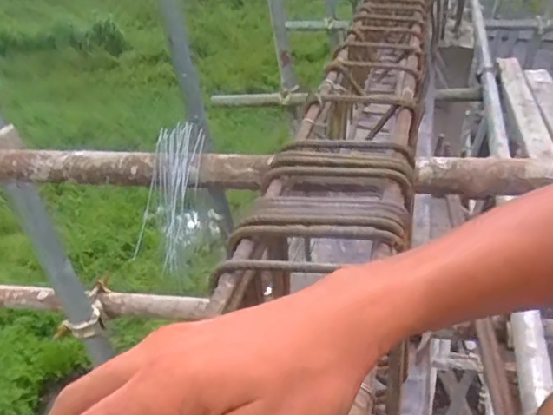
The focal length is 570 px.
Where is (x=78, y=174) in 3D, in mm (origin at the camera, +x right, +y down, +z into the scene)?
(-278, -47, 817)

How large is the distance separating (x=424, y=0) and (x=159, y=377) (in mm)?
1299

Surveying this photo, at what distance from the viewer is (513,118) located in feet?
5.009

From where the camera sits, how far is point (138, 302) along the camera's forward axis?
114.6cm

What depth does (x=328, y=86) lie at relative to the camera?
34.75 inches

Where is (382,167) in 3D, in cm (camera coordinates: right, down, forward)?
(11.8, -4.4, 63.2)

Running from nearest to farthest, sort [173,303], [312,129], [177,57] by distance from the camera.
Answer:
[312,129] < [173,303] < [177,57]

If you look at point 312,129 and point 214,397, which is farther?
point 312,129

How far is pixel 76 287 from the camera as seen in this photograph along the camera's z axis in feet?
3.542

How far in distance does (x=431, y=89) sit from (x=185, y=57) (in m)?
0.773

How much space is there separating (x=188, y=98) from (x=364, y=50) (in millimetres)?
529

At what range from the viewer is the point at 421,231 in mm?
1177

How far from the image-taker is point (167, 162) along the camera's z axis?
0.788 metres

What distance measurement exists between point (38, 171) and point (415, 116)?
540 millimetres

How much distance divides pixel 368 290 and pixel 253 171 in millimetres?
504

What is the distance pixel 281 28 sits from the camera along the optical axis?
6.657 feet

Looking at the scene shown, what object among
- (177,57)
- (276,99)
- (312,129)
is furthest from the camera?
(276,99)

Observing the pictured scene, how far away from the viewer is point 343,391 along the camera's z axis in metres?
0.243

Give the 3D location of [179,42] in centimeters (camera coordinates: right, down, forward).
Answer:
(-23.4, -39.7, 139.3)

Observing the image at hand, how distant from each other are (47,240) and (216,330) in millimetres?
831

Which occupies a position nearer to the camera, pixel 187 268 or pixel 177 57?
pixel 187 268

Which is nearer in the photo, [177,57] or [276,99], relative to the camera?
[177,57]

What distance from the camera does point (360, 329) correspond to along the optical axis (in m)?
0.254
